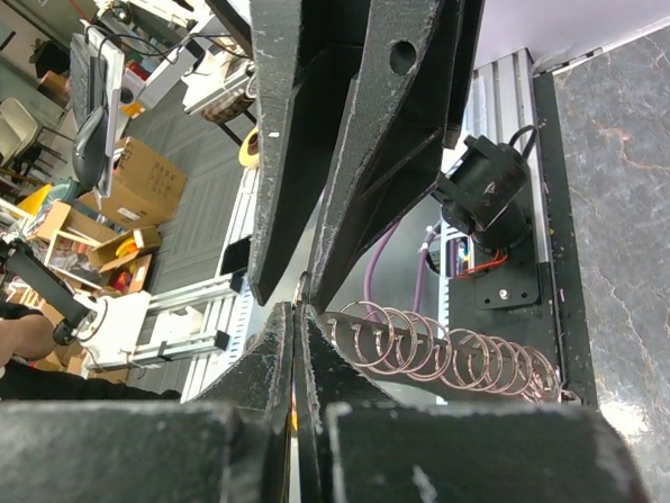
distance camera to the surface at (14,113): 4339 mm
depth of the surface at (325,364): 95 mm
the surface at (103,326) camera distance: 918 mm
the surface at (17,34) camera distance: 4474 mm
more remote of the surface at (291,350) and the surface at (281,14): The surface at (281,14)
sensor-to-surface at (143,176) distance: 2948 mm
